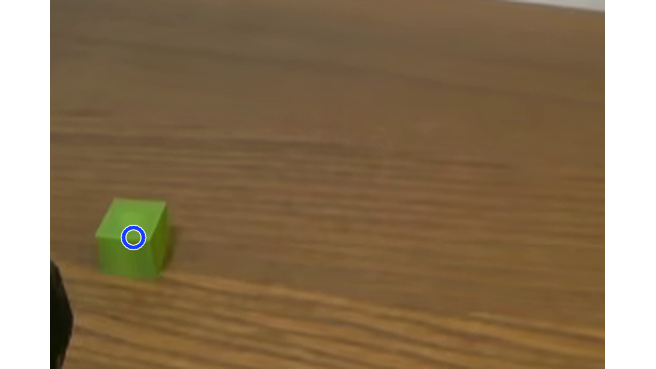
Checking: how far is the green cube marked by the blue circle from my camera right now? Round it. 12 in
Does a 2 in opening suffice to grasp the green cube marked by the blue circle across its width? yep
